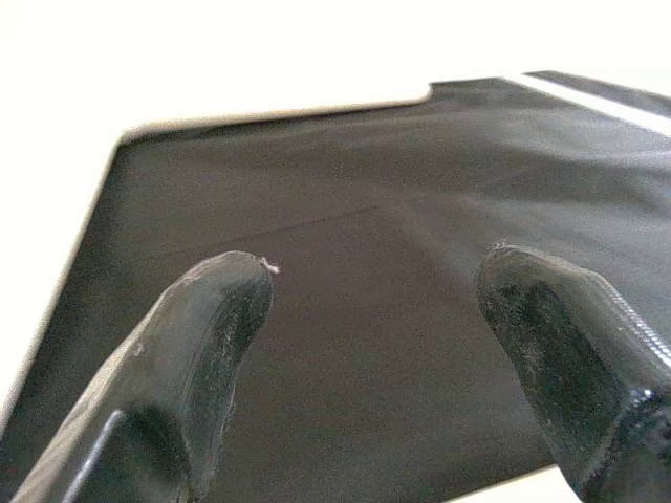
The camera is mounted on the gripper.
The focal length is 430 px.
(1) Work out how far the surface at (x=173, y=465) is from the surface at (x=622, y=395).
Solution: 6.4cm
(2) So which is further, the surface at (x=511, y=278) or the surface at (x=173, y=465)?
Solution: the surface at (x=511, y=278)
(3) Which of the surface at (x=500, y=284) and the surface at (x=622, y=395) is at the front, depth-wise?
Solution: the surface at (x=622, y=395)
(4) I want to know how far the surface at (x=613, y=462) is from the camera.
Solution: 6.1cm
